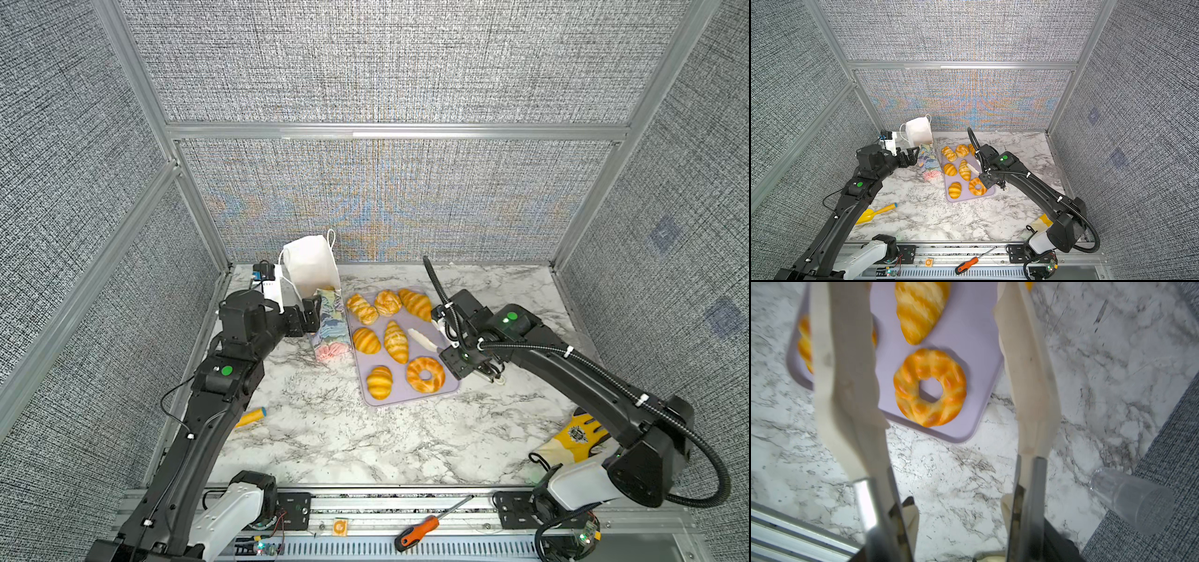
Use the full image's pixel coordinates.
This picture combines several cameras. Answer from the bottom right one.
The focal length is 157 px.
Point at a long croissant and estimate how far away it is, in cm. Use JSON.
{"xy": [921, 309], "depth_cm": 19.8}
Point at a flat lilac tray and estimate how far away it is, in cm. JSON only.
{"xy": [969, 326], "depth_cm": 24.4}
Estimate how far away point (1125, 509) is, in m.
0.269
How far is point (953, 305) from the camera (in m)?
0.236
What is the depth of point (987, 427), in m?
0.276
